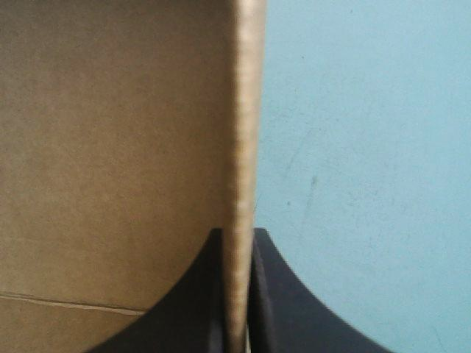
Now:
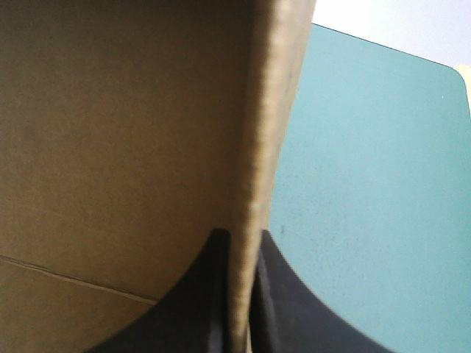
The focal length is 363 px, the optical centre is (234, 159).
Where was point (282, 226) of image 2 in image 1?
[315, 176]
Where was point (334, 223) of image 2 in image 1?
[380, 173]
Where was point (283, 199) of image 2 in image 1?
[318, 146]
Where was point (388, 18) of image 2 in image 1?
out of view
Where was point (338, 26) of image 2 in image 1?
out of view
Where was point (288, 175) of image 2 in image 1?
[325, 117]
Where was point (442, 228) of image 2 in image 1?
out of view
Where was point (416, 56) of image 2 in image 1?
out of view
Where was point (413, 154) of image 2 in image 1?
out of view
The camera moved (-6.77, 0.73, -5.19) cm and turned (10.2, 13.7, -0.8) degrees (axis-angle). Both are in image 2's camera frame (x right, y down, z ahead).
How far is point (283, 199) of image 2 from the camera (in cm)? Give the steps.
Match in image 1: (318, 146)
Lens distortion: small
With the camera's turn undone = (318, 146) rotated by (-10.2, -13.7, 0.8) degrees = (230, 211)
Disparity in x = 230 - 283 = -53 px
Pixels from centre = 230 - 234 = -4 px
Depth = (focal length × move right - pixels from centre × move ahead) / disparity = (363 × (-6.77) - (-4) × (-5.19)) / (-53) = (-2457.51 - 20.76) / (-53) = -2478.27 / (-53) = 46.8 cm
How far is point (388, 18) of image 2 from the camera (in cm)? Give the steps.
Match in image 1: out of view, so can't triangulate
Estimated depth ≈ 64.8 cm
